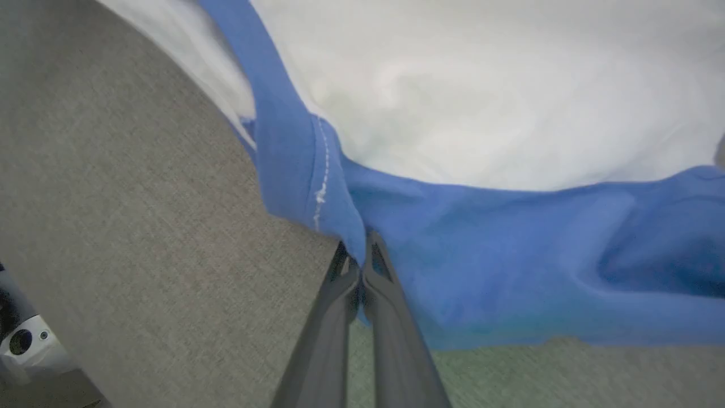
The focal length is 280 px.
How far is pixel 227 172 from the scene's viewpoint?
12.3 cm

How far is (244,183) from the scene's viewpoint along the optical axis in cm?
12.3

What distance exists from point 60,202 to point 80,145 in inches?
1.05

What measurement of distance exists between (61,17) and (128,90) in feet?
0.187

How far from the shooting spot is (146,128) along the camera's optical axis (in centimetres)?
12.3

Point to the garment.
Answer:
(482, 114)

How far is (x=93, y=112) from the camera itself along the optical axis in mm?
123

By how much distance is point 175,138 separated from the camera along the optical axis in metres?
0.123

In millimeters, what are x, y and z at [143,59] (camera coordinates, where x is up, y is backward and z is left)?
(66, -125, 100)

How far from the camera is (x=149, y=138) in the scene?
0.123 meters

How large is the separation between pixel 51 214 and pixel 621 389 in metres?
0.260

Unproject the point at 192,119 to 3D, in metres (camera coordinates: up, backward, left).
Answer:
(0.038, -0.124, 0.075)

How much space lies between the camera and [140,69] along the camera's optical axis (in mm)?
125

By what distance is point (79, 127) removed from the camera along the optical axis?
122 millimetres

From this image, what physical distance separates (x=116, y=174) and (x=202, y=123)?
4.4 cm
